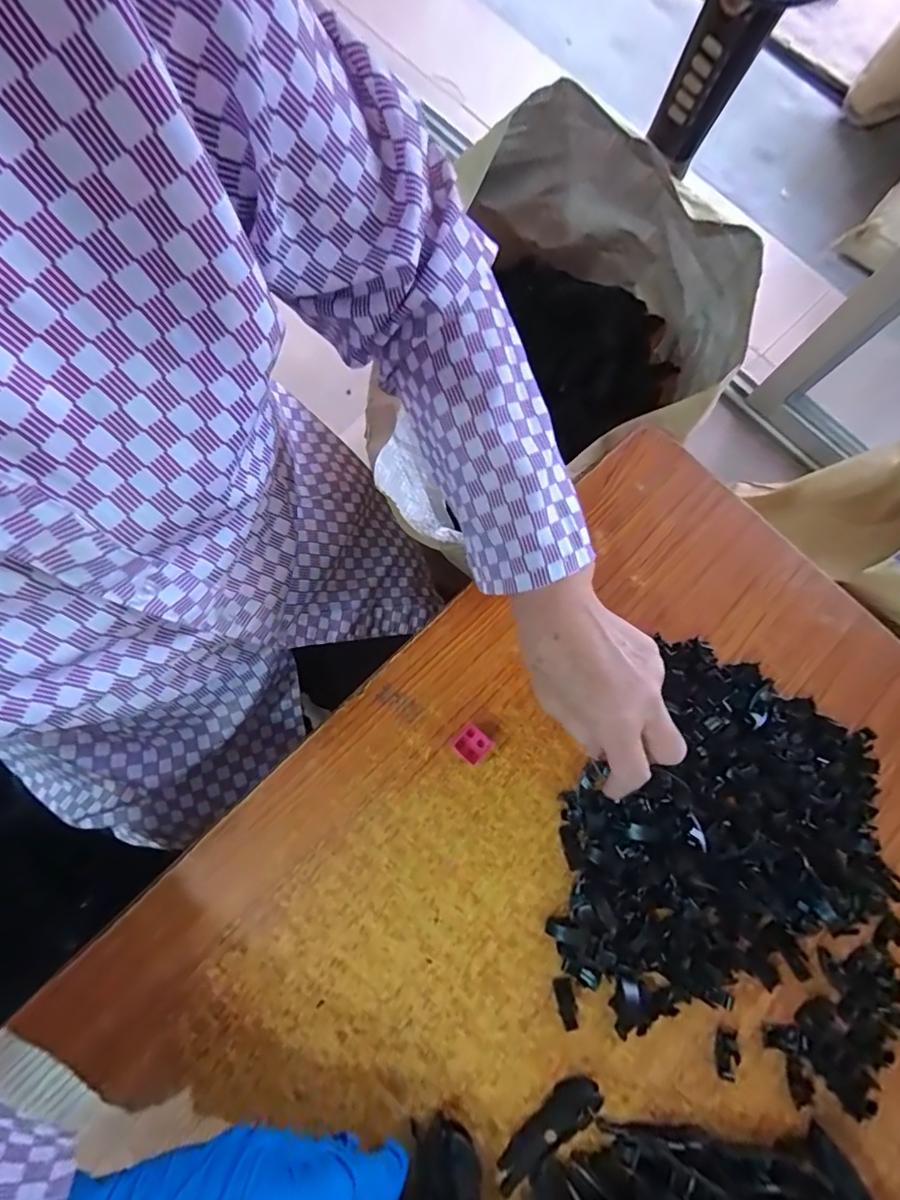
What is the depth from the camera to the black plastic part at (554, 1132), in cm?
29.5
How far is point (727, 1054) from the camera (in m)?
0.309
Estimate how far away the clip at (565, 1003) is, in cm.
31.5
